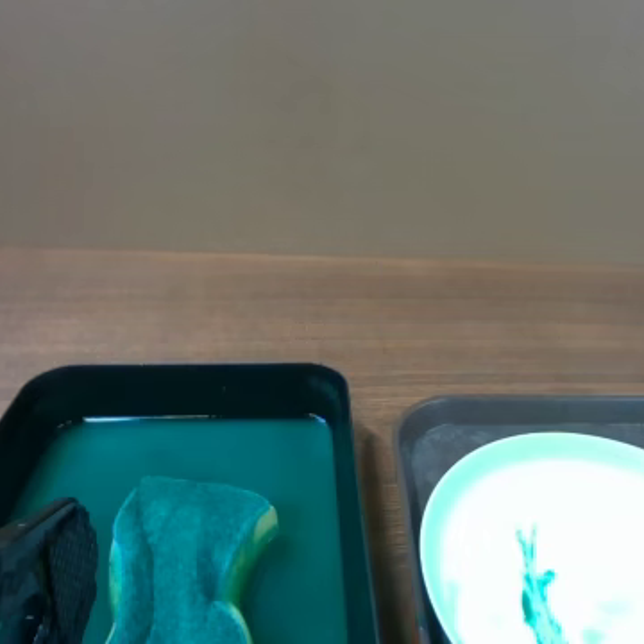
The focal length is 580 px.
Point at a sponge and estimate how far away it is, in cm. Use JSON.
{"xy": [194, 528], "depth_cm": 26.3}
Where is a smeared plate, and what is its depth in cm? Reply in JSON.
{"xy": [555, 503], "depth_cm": 32.7}
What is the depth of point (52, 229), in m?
0.58
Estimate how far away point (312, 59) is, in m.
0.52
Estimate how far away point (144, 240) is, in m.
0.60
